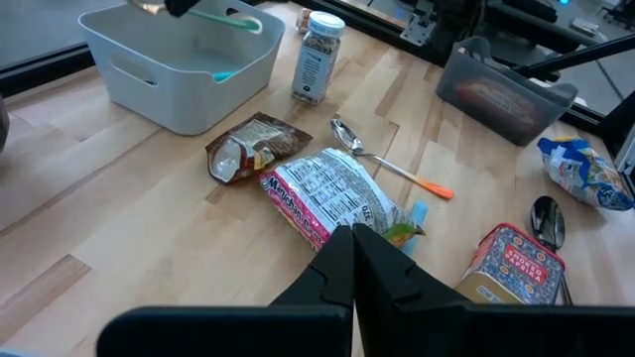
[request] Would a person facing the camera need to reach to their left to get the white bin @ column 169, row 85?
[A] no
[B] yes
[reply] [A] no
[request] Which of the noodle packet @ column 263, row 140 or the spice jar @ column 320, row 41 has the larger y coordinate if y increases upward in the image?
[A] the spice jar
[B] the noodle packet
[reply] [A] the spice jar
